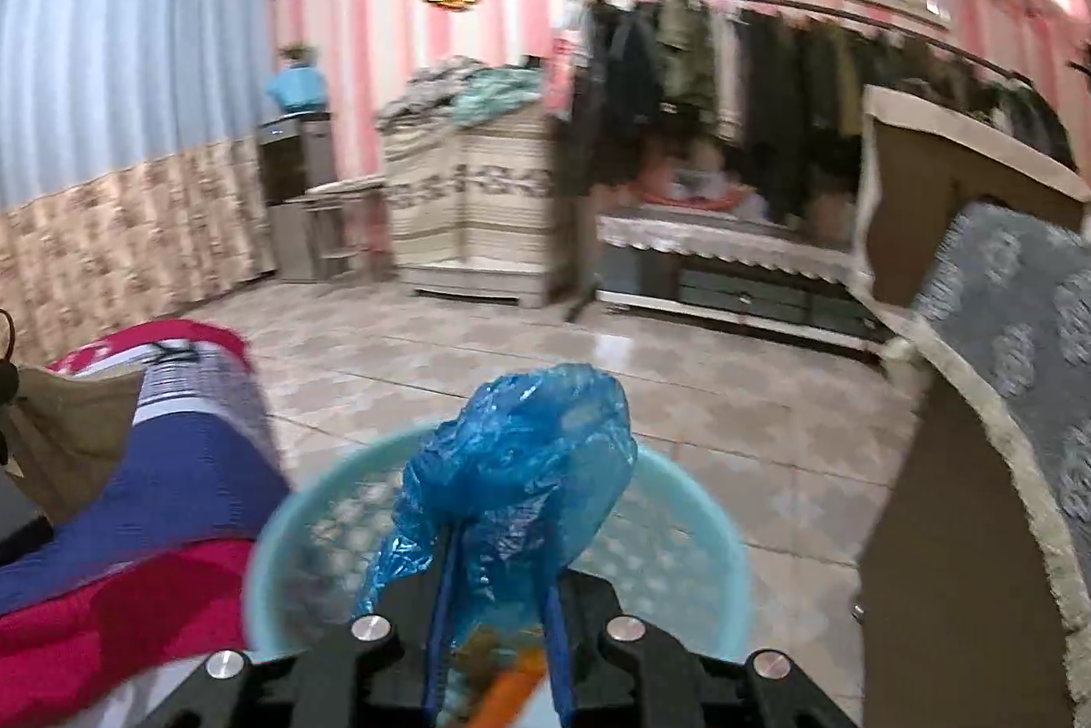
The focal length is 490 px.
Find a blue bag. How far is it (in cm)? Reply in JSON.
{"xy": [534, 460], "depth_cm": 9.9}
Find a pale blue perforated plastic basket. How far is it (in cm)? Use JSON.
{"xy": [670, 549], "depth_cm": 27.7}
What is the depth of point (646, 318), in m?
1.879
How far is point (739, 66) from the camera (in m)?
1.145
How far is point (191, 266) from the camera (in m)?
2.360
